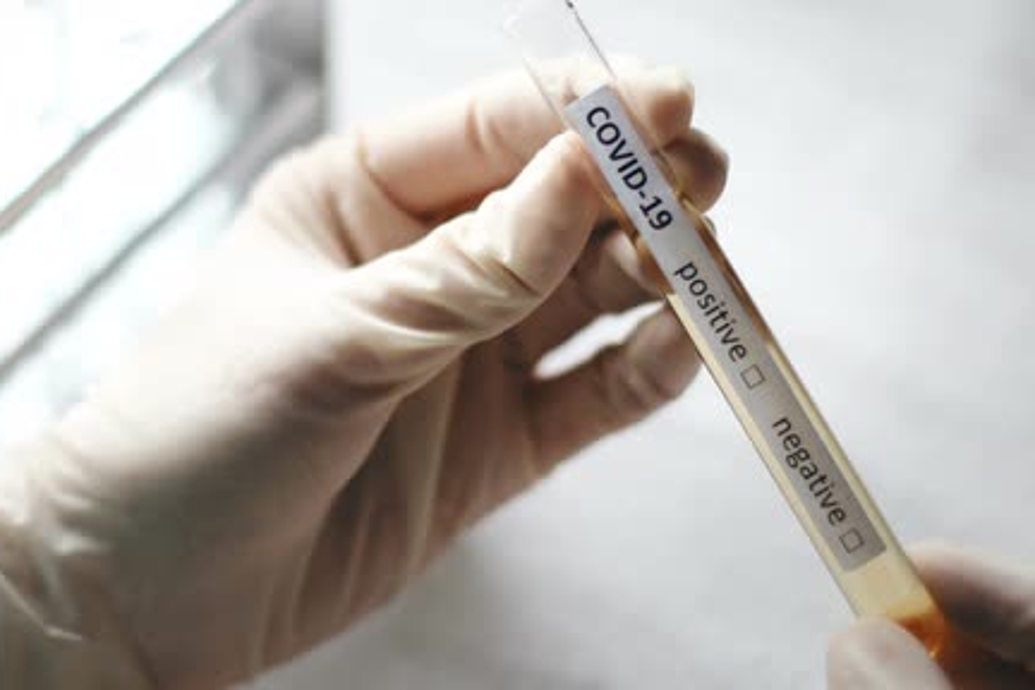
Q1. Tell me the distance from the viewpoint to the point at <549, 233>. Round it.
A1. ~17 inches

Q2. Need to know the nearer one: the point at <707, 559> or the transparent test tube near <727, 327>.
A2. the transparent test tube near <727, 327>

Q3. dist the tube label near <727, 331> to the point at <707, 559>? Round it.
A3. ~5 inches

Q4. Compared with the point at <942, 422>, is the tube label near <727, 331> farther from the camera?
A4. no

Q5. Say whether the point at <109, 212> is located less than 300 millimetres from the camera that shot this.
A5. no

